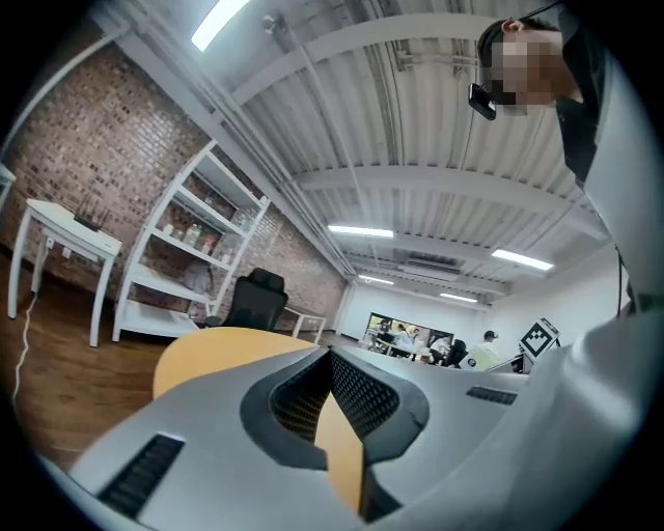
how much behind pixel <198, 253> is pixel <337, 272>
Measure in cm.
about 443 cm

Does pixel <469, 323> appear deeper in the image than pixel <353, 128>?
yep

How far is pixel <384, 129> from me, looking through this camera? Measure in cm.
about 137 cm

